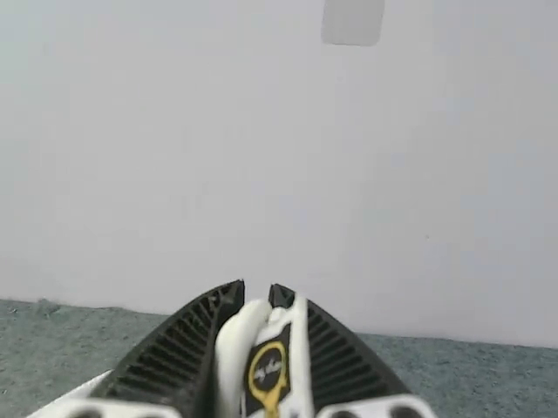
Can you tell if the spot at (506, 68) is closer to the camera than the spot at (67, 322)? Return a boolean. True
How much distance separates the camera from the spot at (71, 124) (inches)? 20.0 inches
How far into the scene is the spot at (257, 217), counting from the camera (inches)? 20.7 inches
How far from the camera would you say the spot at (60, 142) is (inches)? 20.4 inches
Let me know the depth of the spot at (92, 13). (Unit: inches) 17.6 inches
Camera distance of the spot at (101, 181) (inches)? 21.0 inches
how far away is the spot at (60, 142) from the spot at (71, 124)
(Unit: inches) 1.2 inches
